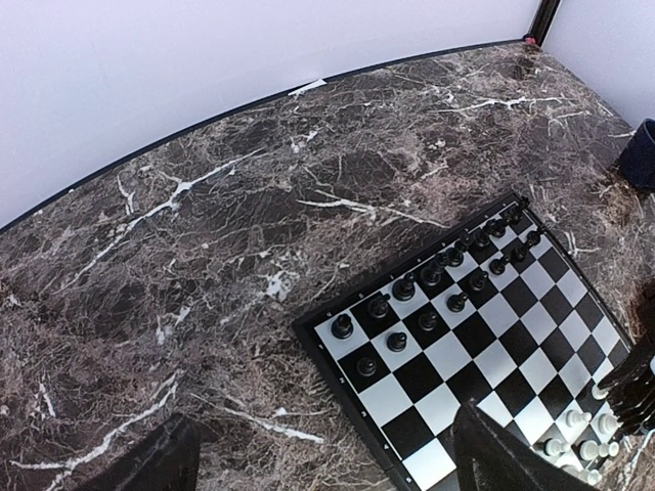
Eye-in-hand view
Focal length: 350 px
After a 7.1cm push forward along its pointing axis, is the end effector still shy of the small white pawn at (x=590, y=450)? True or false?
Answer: false
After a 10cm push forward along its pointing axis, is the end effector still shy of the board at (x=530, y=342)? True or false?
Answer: true
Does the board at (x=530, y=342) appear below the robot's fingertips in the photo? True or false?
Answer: false
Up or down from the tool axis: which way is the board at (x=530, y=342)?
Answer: down
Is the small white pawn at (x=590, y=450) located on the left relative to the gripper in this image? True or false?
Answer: false
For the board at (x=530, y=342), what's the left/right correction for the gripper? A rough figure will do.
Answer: right: 19cm
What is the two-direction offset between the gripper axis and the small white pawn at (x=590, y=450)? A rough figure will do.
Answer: right: 23cm, down: 16cm
